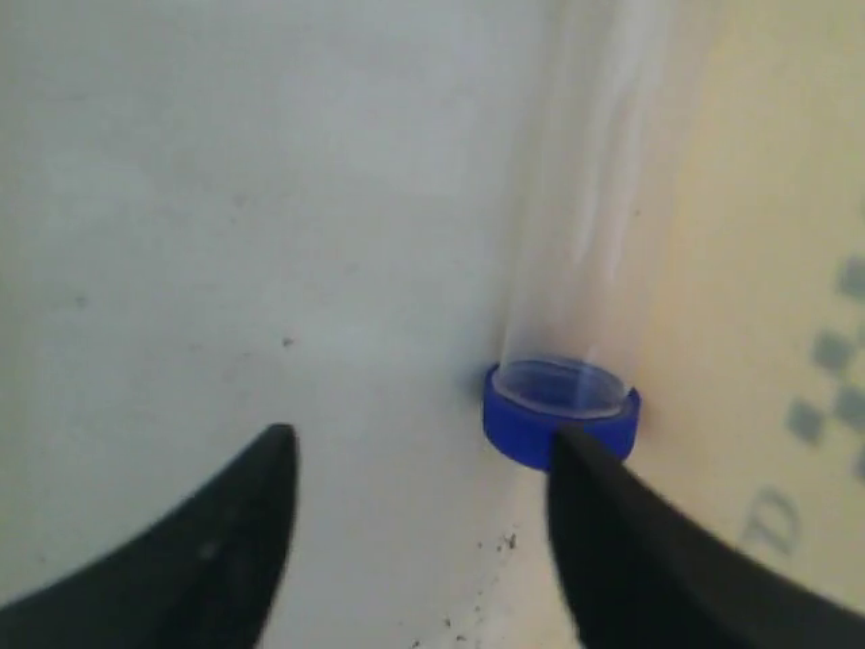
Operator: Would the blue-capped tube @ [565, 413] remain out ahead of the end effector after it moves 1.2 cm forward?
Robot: yes
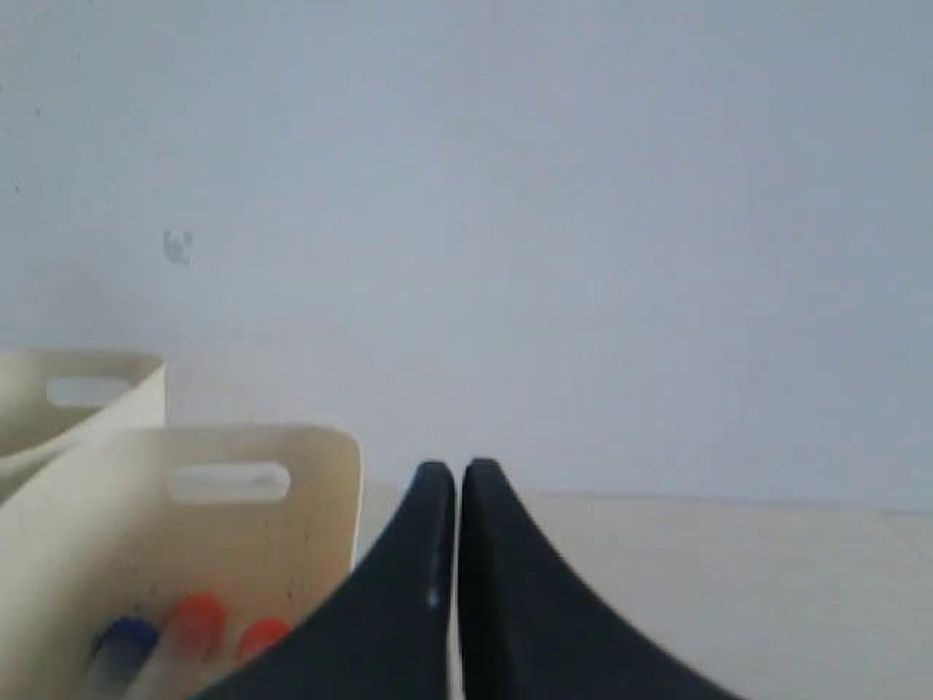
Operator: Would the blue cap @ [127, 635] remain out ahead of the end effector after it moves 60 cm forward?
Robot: no
